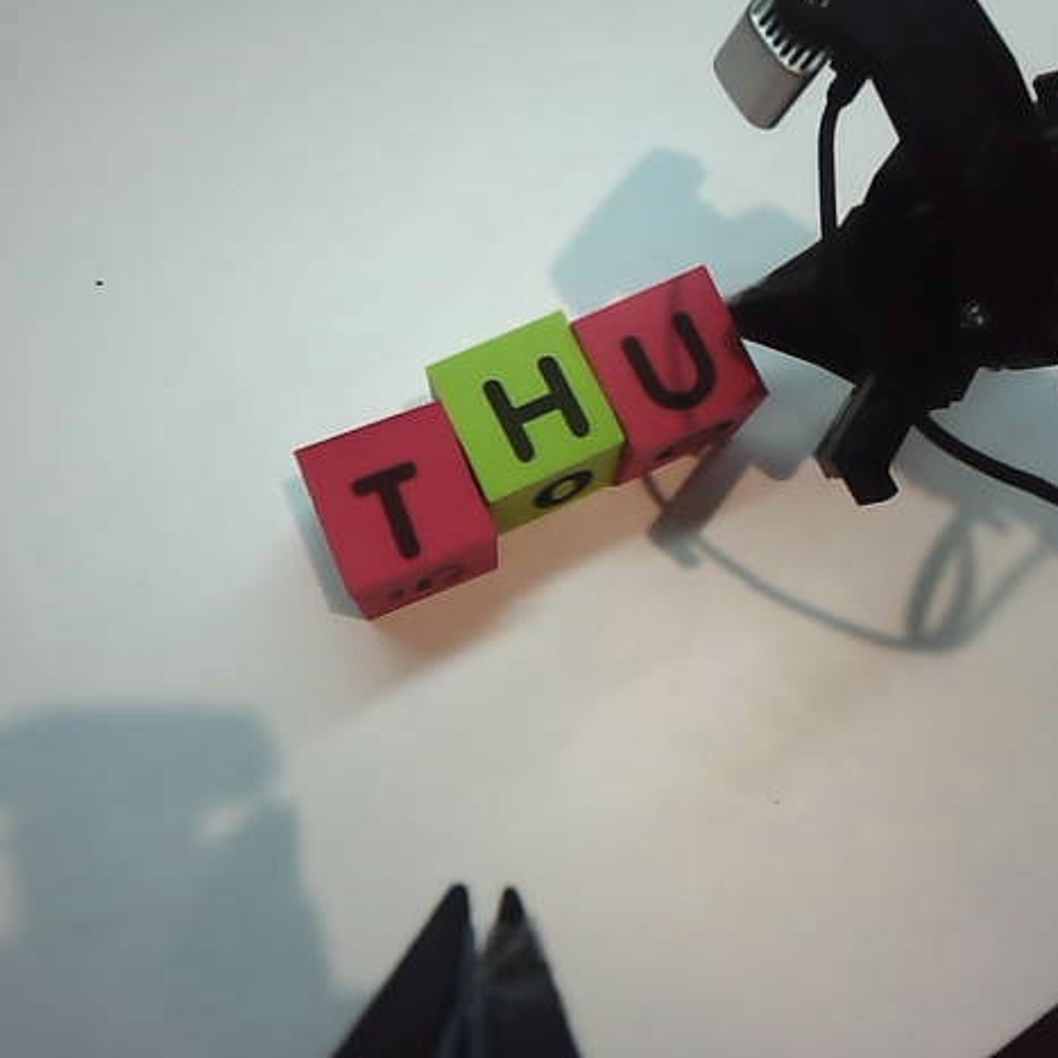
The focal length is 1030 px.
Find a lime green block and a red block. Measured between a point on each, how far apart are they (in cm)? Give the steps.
Lime green block: pixel (524, 399), depth ≈ 33.8 cm
Red block: pixel (404, 513), depth ≈ 32.5 cm
Offset across the image ≈ 5.3 cm
Depth offset = 33.8 − 32.5 = 1.3 cm
Straight-line distance = √(offset across the image² + depth offset²) = √(5.3² + 1.3²) = 5.5 cm
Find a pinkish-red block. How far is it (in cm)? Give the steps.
Pixel: (669, 361)
Edges: (608, 397), (739, 341)
Span in the image = √((739 − 608)² + (397 − 341)²) = 142 px
Real span ≈ 4.9 cm
Depth = focal length × real span / span in the image = 1030 × 4.9 / 142 = 35.5 cm
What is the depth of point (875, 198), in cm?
28.1
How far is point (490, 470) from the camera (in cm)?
33.0
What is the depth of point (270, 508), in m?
0.373
